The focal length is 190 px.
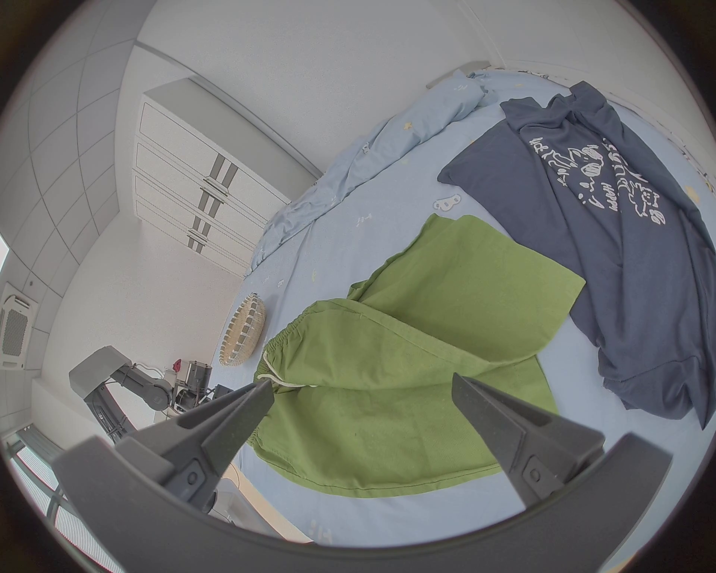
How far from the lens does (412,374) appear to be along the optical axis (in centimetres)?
18.4

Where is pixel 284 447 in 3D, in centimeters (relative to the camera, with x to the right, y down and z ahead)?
(-12.3, 27.2, 25.8)

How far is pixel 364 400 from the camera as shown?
23.9 centimetres

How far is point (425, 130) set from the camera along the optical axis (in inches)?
18.20

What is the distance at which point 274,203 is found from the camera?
1.360 meters

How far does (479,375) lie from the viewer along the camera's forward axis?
162mm

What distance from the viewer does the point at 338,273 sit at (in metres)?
0.444

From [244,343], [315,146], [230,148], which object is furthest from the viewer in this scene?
[315,146]

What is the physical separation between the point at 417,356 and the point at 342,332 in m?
0.123

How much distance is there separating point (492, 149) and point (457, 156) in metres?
0.082

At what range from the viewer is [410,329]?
201 millimetres

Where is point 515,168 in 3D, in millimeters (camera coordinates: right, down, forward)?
(259, -194, 228)

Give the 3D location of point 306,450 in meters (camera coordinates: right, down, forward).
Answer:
(-0.073, 0.234, 0.221)

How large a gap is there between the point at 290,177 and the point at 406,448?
5.648 ft

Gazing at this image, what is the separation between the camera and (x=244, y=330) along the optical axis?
19.47 inches

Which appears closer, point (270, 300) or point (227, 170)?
point (270, 300)

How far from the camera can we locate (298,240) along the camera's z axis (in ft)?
2.565

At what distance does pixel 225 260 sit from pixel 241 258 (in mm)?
274

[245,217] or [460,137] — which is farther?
[245,217]

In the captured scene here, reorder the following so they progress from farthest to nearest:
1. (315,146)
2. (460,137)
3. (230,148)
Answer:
(315,146) → (230,148) → (460,137)

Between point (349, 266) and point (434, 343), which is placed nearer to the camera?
point (434, 343)

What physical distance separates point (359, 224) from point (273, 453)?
0.536 m

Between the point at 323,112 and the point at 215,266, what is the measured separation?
2099 millimetres
